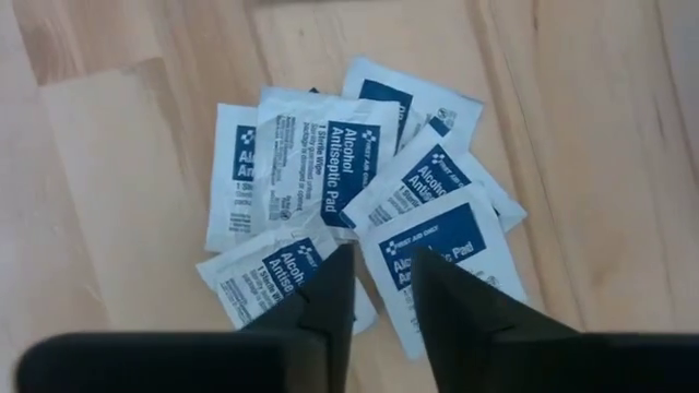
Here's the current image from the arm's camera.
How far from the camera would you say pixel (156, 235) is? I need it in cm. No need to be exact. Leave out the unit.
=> 12
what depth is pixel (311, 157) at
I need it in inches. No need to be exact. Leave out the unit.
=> 5
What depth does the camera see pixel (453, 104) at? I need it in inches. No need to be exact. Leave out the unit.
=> 5
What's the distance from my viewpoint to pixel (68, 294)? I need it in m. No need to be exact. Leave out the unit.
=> 0.12
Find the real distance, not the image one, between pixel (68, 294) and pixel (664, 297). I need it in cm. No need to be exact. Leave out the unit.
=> 22
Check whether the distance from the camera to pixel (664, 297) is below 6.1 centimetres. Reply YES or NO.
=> NO
